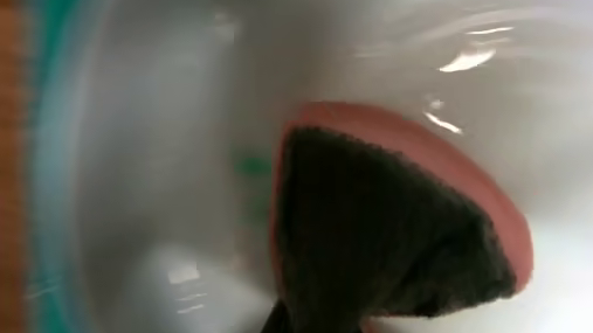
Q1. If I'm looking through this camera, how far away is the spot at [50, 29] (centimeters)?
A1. 9 cm

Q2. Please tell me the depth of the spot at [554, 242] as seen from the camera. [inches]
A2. 4 in

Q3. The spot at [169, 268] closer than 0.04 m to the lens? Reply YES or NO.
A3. NO

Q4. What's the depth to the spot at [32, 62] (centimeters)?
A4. 9 cm

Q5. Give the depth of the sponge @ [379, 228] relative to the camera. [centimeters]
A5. 8 cm

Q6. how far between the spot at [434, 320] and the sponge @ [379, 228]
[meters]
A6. 0.04 m

